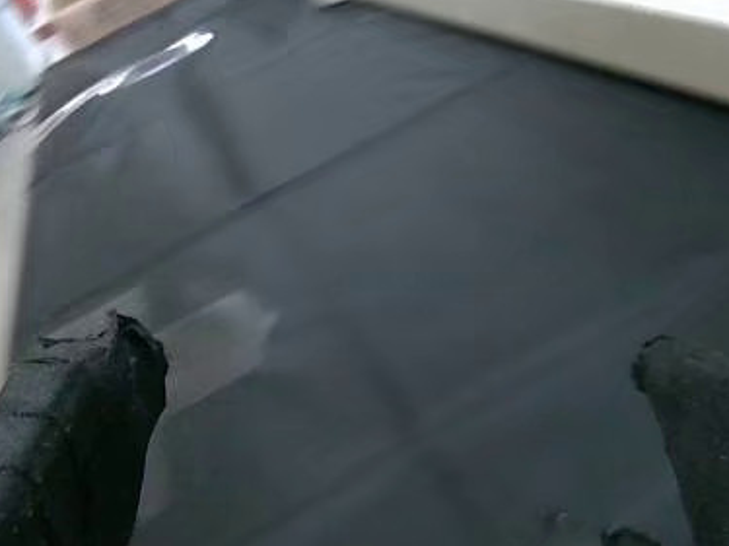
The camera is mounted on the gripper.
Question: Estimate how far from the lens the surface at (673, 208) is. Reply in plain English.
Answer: That's 28.1 centimeters.

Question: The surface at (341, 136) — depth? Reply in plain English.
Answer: 43.2 centimeters or so.

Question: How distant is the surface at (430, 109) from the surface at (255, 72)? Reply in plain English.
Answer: Roughly 19.9 centimeters.

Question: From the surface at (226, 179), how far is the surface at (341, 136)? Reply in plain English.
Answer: Roughly 6.9 centimeters.

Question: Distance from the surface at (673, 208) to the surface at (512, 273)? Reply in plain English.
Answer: Estimated: 6.1 centimeters.

